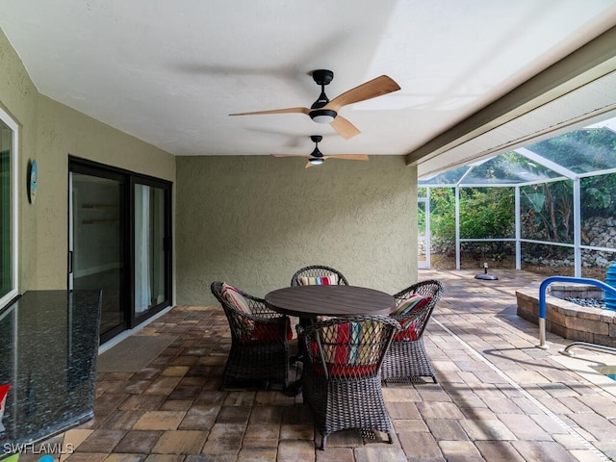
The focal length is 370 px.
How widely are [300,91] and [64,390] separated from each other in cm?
255

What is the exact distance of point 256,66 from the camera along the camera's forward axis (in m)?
2.49

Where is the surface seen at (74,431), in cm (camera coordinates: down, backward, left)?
(128, -238, 149)

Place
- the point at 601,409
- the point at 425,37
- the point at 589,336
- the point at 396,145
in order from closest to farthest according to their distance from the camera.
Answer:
the point at 425,37 < the point at 601,409 < the point at 589,336 < the point at 396,145

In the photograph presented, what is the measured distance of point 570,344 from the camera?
395 cm

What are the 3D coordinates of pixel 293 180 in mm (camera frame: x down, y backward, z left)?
(-810, -5969, 239)

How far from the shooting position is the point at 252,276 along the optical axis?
237 inches

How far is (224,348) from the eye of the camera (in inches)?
156

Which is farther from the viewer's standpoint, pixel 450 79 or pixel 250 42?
pixel 450 79

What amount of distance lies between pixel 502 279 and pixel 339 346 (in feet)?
23.9

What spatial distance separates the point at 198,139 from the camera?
4770 mm

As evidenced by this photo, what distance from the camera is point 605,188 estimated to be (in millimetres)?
6848

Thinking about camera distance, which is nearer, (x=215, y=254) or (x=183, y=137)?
(x=183, y=137)

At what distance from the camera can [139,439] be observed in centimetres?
229

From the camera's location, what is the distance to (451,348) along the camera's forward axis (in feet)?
12.8

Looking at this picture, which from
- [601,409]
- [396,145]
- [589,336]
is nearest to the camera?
[601,409]

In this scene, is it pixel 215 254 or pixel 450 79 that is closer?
pixel 450 79

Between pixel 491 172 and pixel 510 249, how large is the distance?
2.23 meters

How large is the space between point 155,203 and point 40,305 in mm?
3447

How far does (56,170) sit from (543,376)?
14.9 feet

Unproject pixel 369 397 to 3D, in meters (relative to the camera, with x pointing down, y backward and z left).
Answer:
(1.04, -2.31, -0.38)

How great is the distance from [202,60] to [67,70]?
0.99m

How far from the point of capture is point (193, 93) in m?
3.03
